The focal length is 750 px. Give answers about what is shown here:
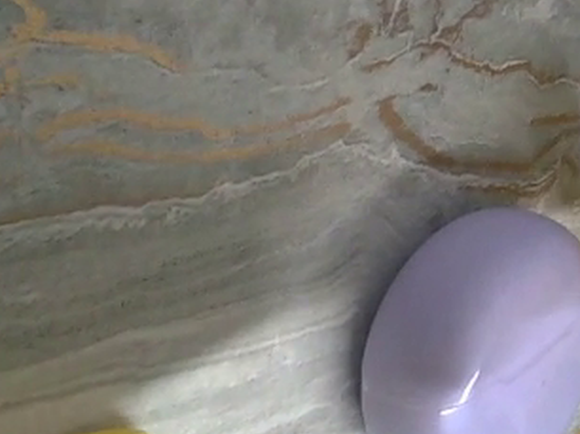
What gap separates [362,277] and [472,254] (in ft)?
0.057

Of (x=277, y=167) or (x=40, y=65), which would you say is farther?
(x=277, y=167)

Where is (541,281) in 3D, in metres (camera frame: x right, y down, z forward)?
(0.038, 0.010, 0.110)

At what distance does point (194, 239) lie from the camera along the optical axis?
9.4 cm

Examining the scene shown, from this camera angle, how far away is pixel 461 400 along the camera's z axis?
0.104m

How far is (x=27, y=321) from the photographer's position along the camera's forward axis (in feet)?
0.272

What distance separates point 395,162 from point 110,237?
4.6cm

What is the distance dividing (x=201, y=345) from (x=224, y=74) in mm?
35

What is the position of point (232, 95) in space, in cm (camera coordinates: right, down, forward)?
(-0.7, -1.5, 9.1)

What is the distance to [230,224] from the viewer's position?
0.316 ft

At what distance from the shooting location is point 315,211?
4.14 inches

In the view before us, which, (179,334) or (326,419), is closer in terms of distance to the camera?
(179,334)

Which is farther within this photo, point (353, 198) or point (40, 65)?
point (353, 198)

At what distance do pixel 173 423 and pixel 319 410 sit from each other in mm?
26

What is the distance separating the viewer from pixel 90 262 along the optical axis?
8.6 cm

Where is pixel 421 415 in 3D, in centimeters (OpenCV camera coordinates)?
(1.9, 2.8, 10.5)

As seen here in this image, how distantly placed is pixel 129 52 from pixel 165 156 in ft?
0.042

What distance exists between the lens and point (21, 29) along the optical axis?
0.244ft

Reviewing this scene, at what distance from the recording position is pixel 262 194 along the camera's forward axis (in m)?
0.098

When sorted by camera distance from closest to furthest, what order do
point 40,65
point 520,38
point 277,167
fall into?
point 40,65
point 277,167
point 520,38

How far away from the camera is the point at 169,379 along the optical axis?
97 millimetres

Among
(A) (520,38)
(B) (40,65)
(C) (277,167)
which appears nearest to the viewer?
(B) (40,65)
